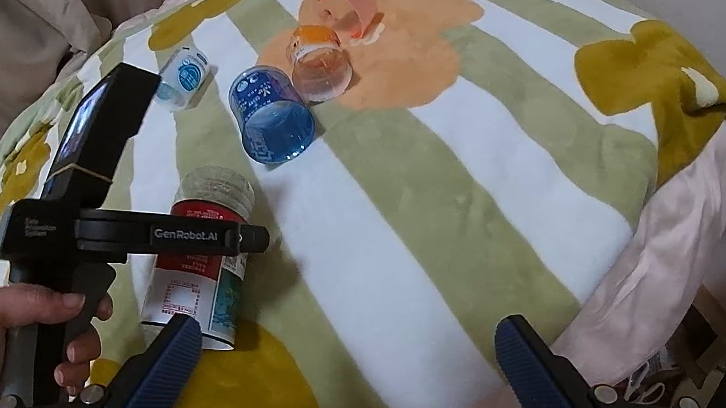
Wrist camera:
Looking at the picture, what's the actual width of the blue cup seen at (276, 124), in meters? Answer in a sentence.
The width of the blue cup seen at (276, 124) is 0.059 m.
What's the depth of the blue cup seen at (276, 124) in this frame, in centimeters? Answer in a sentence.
The blue cup seen at (276, 124) appears at a camera distance of 28.1 cm.
